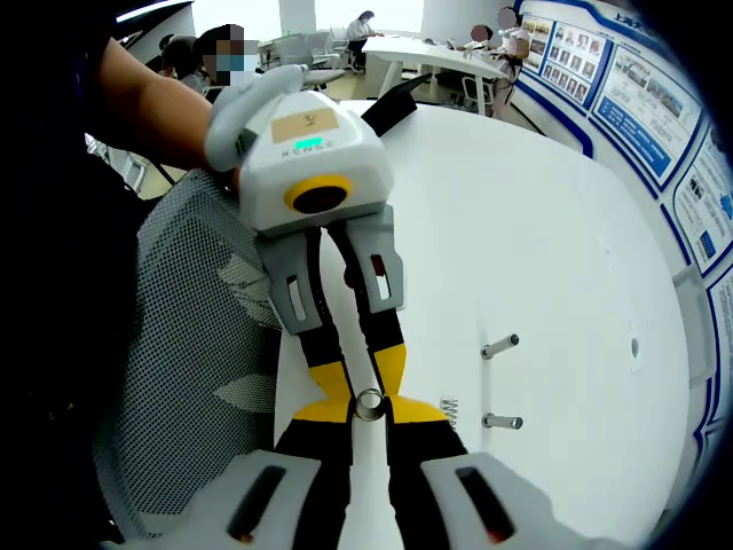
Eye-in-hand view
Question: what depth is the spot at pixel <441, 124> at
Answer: 47.2 cm

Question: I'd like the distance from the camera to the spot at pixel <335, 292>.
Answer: 26.9 cm

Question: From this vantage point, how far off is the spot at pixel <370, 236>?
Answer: 14.0 cm

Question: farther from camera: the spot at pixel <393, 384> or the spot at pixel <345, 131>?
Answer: the spot at pixel <393, 384>

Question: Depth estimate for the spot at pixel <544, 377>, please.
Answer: 22.3 cm

